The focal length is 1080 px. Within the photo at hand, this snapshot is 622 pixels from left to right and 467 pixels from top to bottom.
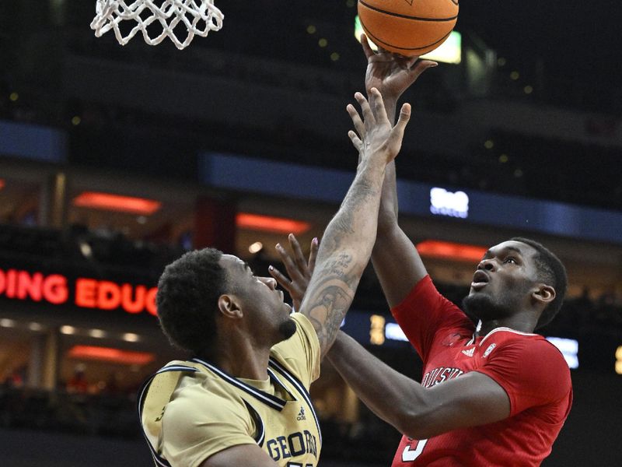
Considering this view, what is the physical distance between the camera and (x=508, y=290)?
12.9ft

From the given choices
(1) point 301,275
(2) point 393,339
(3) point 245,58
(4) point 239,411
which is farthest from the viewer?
(3) point 245,58

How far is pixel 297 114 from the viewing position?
18953 millimetres

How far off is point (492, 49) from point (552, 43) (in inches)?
48.0

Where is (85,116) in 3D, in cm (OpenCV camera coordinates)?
(-349, -182, 1683)

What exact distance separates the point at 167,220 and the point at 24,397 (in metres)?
7.35

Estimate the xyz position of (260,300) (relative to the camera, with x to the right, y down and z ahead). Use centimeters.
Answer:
(-14, 19, 307)

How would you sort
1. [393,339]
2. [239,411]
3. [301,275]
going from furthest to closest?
[393,339] > [301,275] > [239,411]

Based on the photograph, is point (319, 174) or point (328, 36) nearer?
point (319, 174)

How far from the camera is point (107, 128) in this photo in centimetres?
1666

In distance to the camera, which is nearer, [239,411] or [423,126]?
[239,411]

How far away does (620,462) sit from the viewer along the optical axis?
18922 millimetres

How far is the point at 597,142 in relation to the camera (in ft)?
70.3

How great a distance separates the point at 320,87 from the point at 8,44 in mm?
5517

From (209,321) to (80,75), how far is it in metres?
15.6

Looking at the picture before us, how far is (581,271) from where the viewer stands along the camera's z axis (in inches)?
906

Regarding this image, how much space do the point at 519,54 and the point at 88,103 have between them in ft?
30.9

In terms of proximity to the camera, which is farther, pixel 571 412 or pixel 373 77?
pixel 571 412

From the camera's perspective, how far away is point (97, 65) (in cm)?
1806

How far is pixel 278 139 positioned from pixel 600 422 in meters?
7.57

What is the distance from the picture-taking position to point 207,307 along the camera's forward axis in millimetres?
2986

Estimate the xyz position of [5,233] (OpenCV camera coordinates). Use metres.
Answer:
(-4.31, 0.01, 15.27)

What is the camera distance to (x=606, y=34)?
70.5ft
